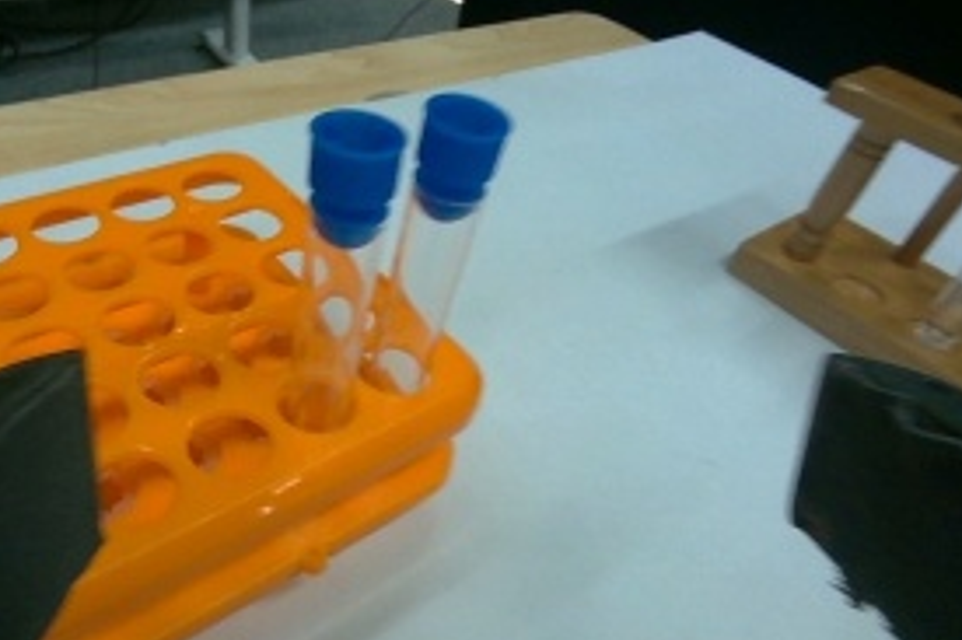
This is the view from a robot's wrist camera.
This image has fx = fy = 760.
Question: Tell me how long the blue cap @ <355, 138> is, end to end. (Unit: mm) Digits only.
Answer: 22

